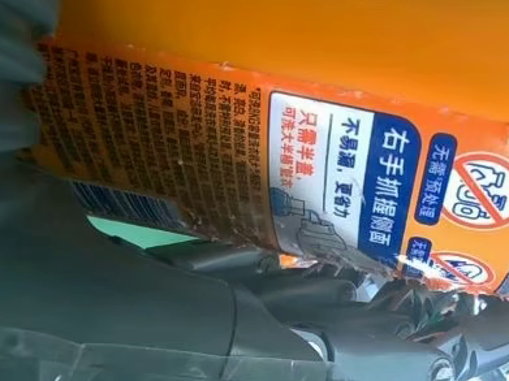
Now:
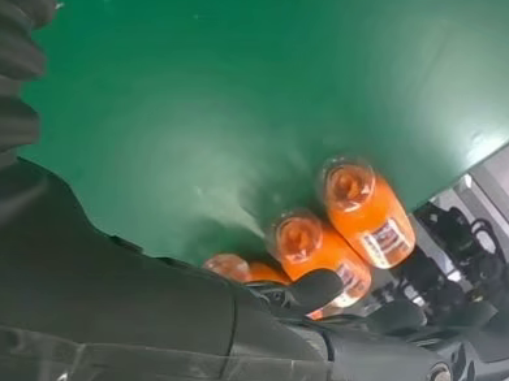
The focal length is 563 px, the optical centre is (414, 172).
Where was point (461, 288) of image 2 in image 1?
hidden
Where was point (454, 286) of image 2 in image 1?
hidden
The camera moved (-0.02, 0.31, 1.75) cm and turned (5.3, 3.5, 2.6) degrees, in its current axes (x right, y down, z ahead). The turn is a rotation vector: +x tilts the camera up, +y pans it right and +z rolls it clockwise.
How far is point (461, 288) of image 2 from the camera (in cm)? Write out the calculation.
In image 1: hidden, so can't triangulate
Estimated depth ≈ 182.4 cm
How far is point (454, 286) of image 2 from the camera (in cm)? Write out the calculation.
In image 1: hidden, so can't triangulate
Estimated depth ≈ 182.3 cm
